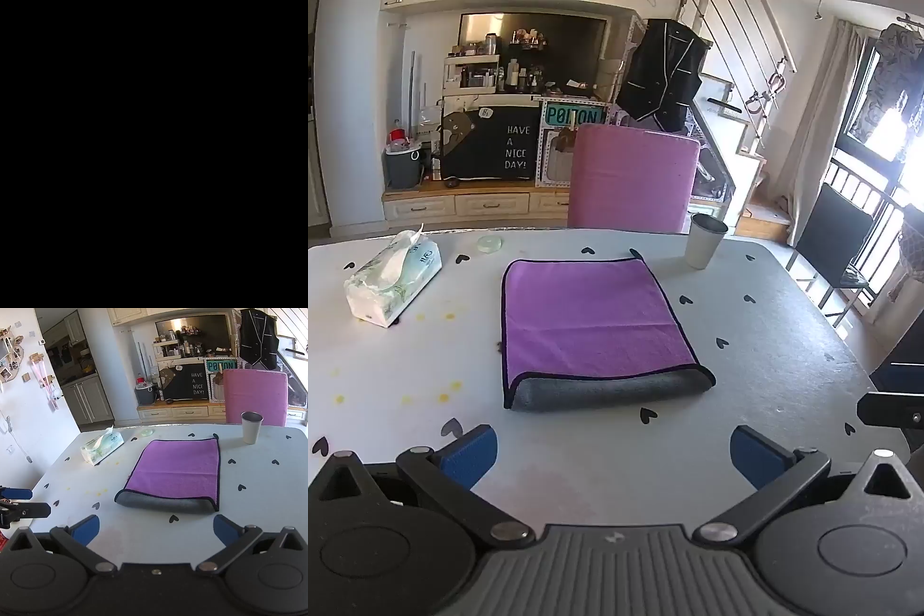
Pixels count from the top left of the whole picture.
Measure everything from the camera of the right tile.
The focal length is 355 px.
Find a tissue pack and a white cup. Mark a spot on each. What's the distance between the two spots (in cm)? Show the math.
Tissue pack: at (394, 279), depth ≈ 46.5 cm
White cup: at (705, 247), depth ≈ 69.6 cm
Offset in the image plane ≈ 53.8 cm
Depth offset = 69.6 − 46.5 = 23.1 cm
Straight-line distance = √(offset in the image plane² + depth offset²) = √(53.8² + 23.1²) = 58.5 cm
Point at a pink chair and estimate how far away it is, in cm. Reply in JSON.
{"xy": [632, 180], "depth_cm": 188.2}
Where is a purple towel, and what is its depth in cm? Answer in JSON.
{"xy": [589, 322], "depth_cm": 55.9}
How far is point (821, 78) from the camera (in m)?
1.951
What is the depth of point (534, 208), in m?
2.116
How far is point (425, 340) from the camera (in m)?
0.474
